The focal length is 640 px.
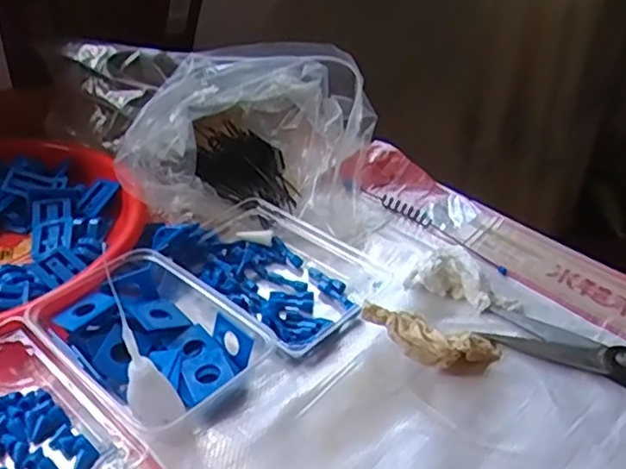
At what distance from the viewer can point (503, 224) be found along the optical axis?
62.8 centimetres

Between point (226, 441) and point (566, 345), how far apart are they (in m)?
0.27

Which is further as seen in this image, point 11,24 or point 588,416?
point 11,24

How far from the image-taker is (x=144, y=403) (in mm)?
415

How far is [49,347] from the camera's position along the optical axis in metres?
0.45

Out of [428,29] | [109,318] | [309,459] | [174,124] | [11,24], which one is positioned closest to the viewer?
[309,459]

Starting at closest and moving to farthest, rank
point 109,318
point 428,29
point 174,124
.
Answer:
1. point 109,318
2. point 174,124
3. point 428,29

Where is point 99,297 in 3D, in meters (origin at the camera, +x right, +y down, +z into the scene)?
(-0.164, 0.049, 0.494)

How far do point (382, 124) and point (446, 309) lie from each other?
1360mm

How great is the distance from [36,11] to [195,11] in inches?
7.32

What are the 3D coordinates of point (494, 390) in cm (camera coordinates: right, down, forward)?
(13.0, 11.1, 45.9)

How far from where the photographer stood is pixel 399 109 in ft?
5.79

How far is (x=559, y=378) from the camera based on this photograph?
466 millimetres

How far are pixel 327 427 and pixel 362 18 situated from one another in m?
1.31

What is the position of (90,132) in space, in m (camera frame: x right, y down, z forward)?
(-0.237, -0.109, 0.684)

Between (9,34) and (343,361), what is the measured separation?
52.7 centimetres

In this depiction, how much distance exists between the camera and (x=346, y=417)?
43.7 cm

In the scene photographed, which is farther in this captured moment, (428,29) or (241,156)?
(428,29)

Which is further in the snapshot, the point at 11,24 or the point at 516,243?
the point at 11,24

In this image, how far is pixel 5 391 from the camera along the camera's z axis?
1.503ft

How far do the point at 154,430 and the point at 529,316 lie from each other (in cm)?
30.1

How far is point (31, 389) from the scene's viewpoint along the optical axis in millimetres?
455

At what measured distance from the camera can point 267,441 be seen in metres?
0.42
